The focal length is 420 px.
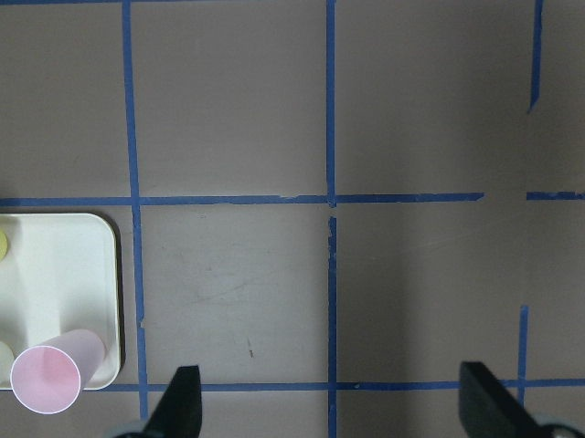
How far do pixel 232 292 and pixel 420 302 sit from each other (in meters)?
0.23

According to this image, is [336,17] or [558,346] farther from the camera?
[558,346]

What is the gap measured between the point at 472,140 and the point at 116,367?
521 mm

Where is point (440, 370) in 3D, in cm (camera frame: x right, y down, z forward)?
(18.4, 19.1, 53.9)

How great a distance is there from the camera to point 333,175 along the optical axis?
0.51 metres

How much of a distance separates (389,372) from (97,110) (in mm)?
484

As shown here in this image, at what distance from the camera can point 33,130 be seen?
510mm

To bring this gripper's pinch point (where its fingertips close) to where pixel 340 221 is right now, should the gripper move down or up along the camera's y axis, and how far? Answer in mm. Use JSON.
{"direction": "up", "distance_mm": 57}

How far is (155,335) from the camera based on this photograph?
0.54 m

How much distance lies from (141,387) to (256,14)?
483 millimetres

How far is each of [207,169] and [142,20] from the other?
0.19m

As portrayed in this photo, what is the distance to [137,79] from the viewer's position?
0.50m

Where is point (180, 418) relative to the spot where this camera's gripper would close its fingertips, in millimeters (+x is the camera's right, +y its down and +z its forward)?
(-45, -1, -39)

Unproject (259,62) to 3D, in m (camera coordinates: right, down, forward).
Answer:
(-0.042, -0.187, 0.501)

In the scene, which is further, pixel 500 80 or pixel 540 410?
pixel 540 410

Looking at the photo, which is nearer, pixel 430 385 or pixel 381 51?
pixel 381 51

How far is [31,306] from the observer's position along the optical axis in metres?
0.53

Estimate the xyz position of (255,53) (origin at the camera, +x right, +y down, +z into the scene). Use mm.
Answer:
(-47, -198, 500)

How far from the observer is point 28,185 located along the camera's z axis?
1.697 ft

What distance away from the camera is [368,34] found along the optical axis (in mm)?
497

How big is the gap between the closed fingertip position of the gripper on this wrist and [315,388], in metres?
0.41

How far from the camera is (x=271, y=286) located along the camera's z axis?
529mm

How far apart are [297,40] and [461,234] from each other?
0.30 meters

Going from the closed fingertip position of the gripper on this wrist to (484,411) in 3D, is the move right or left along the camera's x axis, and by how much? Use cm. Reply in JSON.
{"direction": "right", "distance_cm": 4.4}

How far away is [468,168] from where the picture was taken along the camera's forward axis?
513mm
